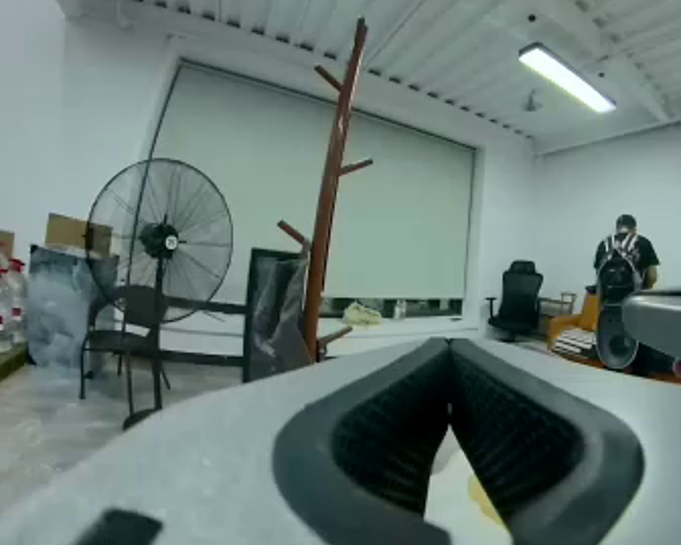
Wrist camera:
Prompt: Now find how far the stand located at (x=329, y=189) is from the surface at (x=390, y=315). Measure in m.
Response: 2.94

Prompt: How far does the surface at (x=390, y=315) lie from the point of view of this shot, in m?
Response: 3.49

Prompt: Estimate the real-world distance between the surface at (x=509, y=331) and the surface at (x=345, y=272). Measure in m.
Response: 2.00

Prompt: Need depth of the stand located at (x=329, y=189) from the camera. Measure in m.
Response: 0.69

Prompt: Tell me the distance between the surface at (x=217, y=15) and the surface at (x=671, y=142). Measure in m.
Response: 4.79

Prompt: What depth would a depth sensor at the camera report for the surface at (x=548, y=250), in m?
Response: 3.46

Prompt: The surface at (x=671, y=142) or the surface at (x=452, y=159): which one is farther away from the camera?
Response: surface at (x=452, y=159)

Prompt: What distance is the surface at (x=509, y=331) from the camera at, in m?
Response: 3.26

